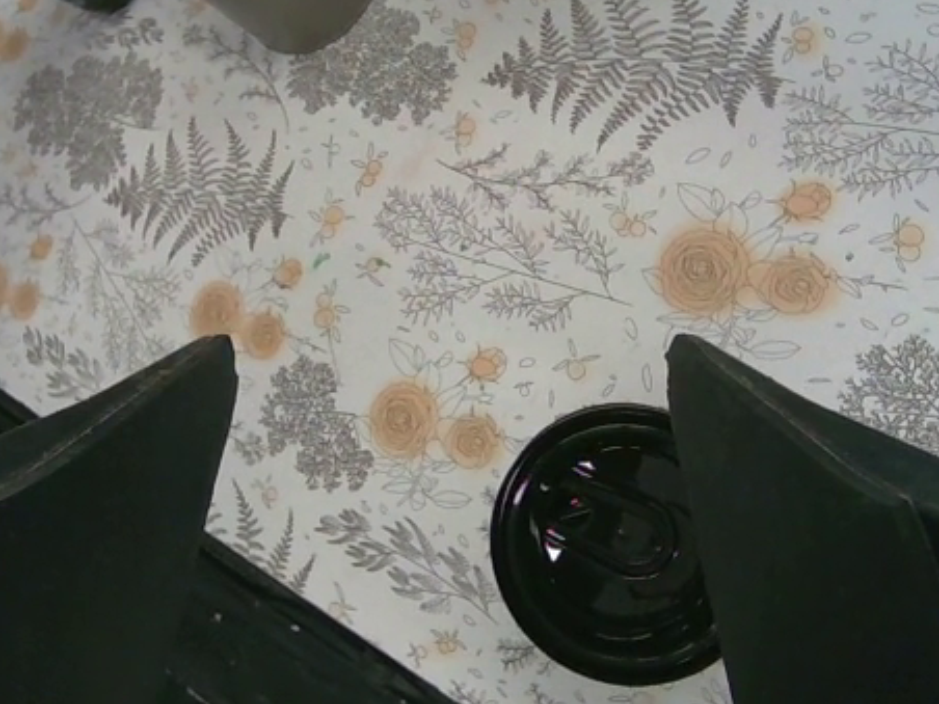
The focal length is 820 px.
| gripper tip distance to the lid near (595, 563) | 16 centimeters |
